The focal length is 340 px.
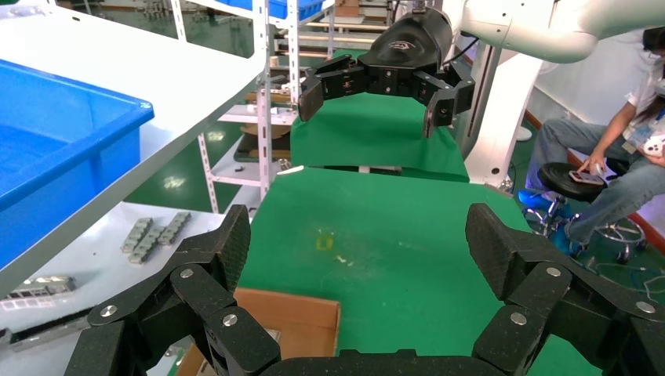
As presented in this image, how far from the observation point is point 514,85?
4.947ft

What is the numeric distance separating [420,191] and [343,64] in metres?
0.528

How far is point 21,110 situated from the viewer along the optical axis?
0.397m

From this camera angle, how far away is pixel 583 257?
1.794m

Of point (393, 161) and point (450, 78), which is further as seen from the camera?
point (393, 161)

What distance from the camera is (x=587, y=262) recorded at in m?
1.772

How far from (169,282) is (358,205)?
0.646m

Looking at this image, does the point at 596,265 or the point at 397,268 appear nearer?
the point at 397,268

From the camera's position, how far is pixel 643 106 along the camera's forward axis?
1.487 metres

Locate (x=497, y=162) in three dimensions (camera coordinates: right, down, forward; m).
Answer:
(0.837, -0.151, 1.732)

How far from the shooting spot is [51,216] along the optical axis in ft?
0.864

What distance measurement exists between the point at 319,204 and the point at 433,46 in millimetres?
472

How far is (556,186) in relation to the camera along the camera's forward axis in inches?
65.56

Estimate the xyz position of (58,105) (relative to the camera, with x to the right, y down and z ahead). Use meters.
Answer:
(-0.305, -0.097, 0.375)

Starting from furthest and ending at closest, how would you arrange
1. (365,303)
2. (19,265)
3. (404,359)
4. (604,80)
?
(604,80) > (365,303) > (19,265) > (404,359)

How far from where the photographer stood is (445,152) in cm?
122.5

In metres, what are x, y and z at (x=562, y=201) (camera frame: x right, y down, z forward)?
(1.229, 0.051, 1.814)

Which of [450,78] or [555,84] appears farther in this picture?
[555,84]

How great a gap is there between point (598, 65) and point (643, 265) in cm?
137.0

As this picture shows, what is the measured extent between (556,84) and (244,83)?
3.005 meters

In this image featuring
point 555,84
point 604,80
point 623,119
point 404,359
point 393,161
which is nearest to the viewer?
point 404,359

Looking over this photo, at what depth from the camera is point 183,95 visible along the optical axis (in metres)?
0.515

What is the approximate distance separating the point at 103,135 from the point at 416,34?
29.3 cm
